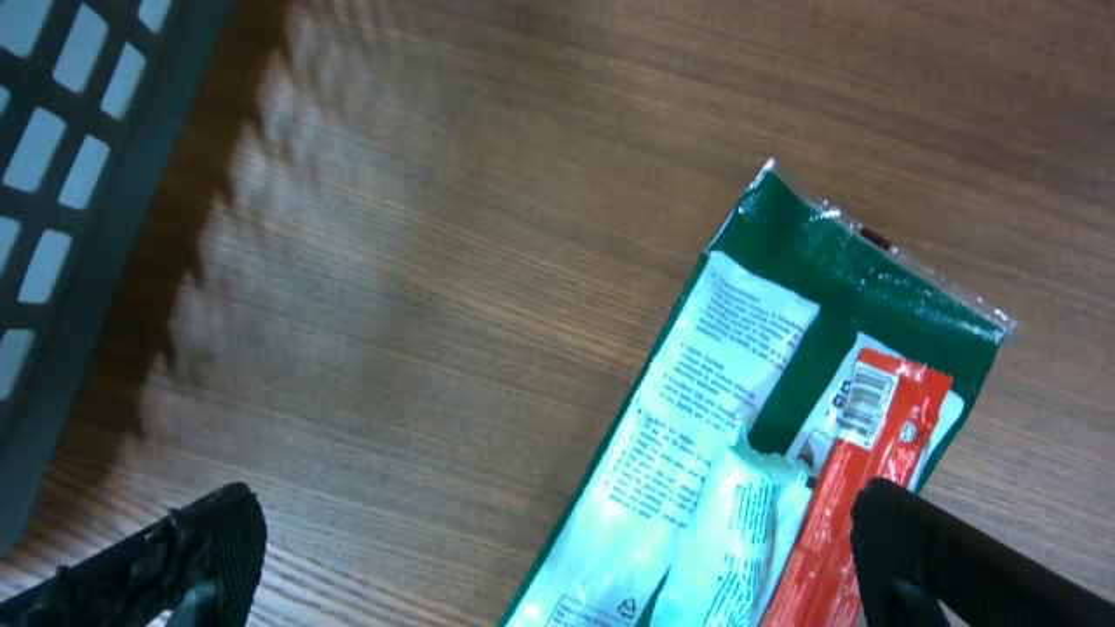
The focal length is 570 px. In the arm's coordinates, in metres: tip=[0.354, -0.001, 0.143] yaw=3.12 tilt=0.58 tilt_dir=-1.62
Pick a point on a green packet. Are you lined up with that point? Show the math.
Green packet: at (804, 293)
Spot straight below the gripper: (551, 436)
Error right in the picture ≈ 0.109 m
Error up in the picture ≈ 0.063 m
Picture right, in the arm's axes = (cos(yaw), sin(yaw)) = (cos(3.12), sin(3.12)) = (-1.000, 0.022)
Picture up, in the arm's axes = (-sin(yaw), cos(yaw)) = (-0.022, -1.000)
Move = error right × picture right + error up × picture up = 0.109 × (-1.000, 0.022) + 0.063 × (-0.022, -1.000) = (-0.110, -0.061) m
Goal = tip + move = (0.354, -0.001) + (-0.110, -0.061) = (0.244, -0.062) m
Distance to move = √((-0.110)² + (-0.061)²) = 0.126 m
Lined up (within 0.02 m)? 0.126 ≥ 0.02, so no
